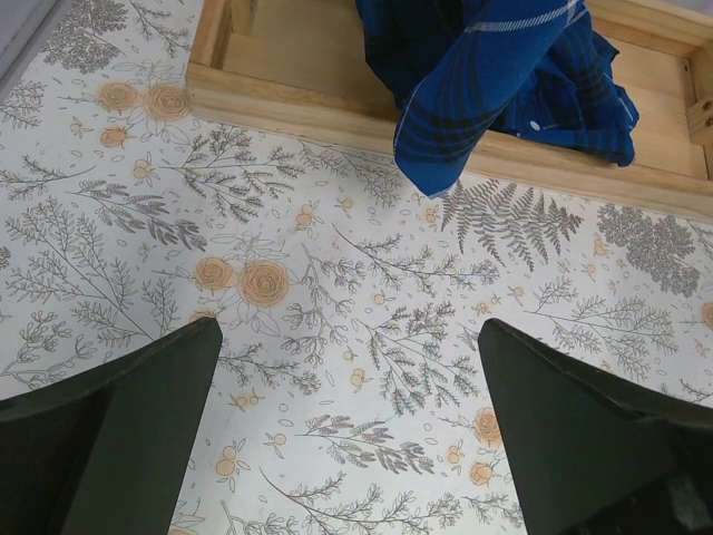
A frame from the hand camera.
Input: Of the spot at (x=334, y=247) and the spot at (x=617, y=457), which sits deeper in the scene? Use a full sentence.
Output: Of the spot at (x=334, y=247) and the spot at (x=617, y=457), the one farther from the camera is the spot at (x=334, y=247).
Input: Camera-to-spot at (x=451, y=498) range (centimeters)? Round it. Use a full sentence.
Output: The camera is separated from the spot at (x=451, y=498) by 34 centimetres.
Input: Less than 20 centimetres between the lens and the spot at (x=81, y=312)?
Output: no
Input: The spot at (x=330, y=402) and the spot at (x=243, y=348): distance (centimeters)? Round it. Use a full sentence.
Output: The distance of the spot at (x=330, y=402) from the spot at (x=243, y=348) is about 8 centimetres.
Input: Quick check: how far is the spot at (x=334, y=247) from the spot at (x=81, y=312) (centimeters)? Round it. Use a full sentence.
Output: The direct distance between the spot at (x=334, y=247) and the spot at (x=81, y=312) works out to 20 centimetres.
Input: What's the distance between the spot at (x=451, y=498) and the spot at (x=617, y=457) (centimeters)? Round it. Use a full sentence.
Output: The actual distance between the spot at (x=451, y=498) and the spot at (x=617, y=457) is close to 30 centimetres.
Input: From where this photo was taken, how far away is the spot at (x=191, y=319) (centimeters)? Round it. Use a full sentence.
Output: The z-distance from the camera to the spot at (x=191, y=319) is 33 centimetres.
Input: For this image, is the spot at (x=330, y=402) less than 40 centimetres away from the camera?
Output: yes
